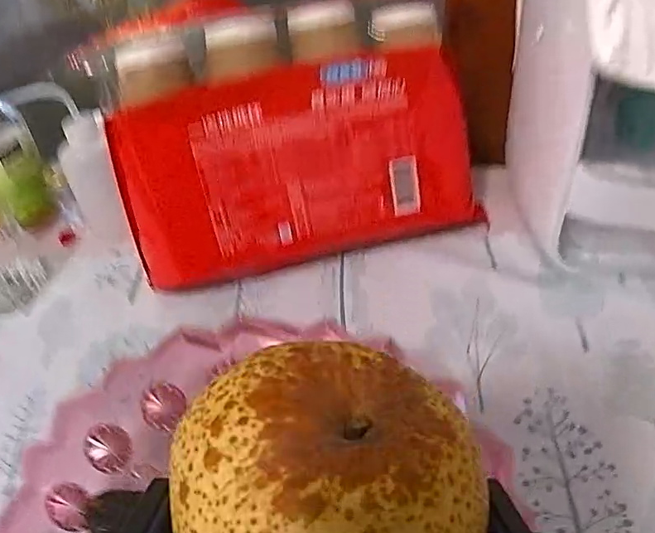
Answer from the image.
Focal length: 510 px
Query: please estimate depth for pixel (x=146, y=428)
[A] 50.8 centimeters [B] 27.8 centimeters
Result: [B] 27.8 centimeters
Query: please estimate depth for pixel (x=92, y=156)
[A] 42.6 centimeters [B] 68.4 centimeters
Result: [A] 42.6 centimeters
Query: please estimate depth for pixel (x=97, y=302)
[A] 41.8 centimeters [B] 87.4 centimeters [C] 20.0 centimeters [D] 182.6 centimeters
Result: [A] 41.8 centimeters
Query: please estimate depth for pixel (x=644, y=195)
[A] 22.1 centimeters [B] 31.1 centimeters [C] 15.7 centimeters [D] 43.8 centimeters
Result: [B] 31.1 centimeters
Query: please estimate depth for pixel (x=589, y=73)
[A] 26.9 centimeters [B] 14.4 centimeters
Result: [A] 26.9 centimeters
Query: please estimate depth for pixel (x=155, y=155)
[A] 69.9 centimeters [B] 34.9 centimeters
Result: [B] 34.9 centimeters
